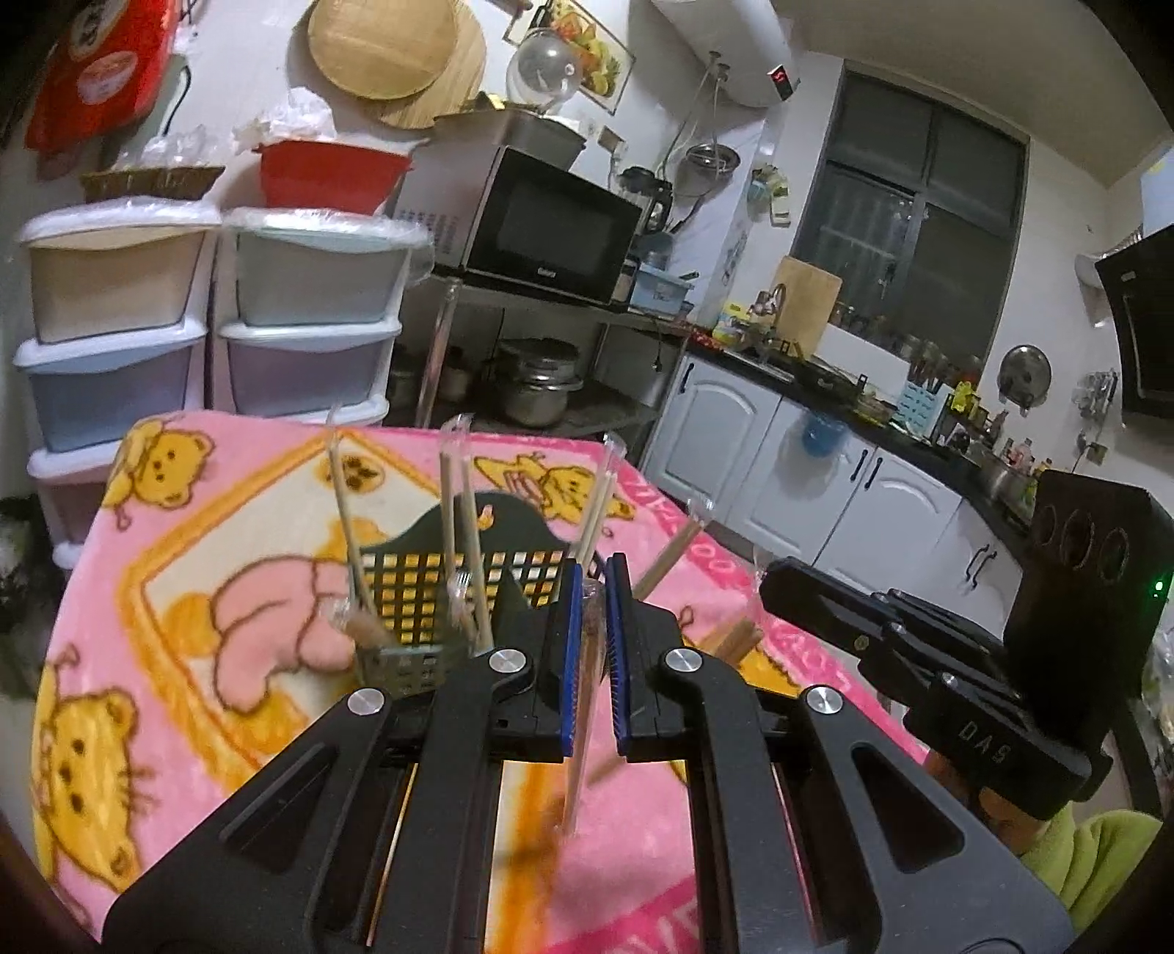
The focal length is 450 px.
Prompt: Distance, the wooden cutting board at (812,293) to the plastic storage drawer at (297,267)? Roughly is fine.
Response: Roughly 2071 millimeters

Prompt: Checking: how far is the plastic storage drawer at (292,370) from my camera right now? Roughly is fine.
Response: Roughly 613 millimeters

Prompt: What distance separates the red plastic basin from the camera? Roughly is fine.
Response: Roughly 525 millimeters

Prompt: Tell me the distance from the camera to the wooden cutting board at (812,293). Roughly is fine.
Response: Roughly 1844 millimeters

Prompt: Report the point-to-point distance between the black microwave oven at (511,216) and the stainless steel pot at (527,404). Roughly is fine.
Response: Roughly 505 millimeters

